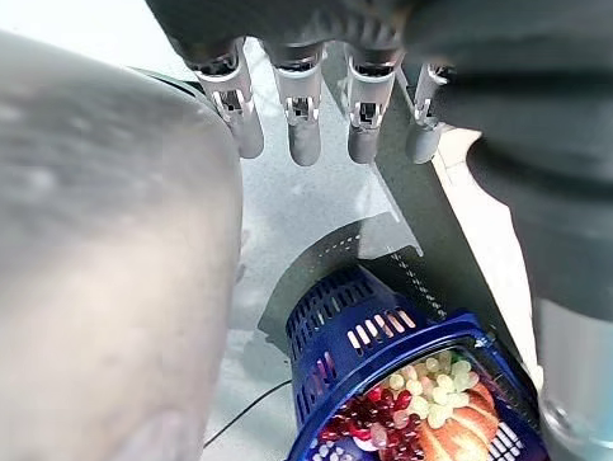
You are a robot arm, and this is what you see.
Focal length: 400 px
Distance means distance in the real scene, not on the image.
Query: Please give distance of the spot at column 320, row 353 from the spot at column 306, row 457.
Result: 137 mm
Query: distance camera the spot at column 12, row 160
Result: 132 mm
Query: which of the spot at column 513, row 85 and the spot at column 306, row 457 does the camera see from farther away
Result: the spot at column 306, row 457
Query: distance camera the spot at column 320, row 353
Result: 566 mm
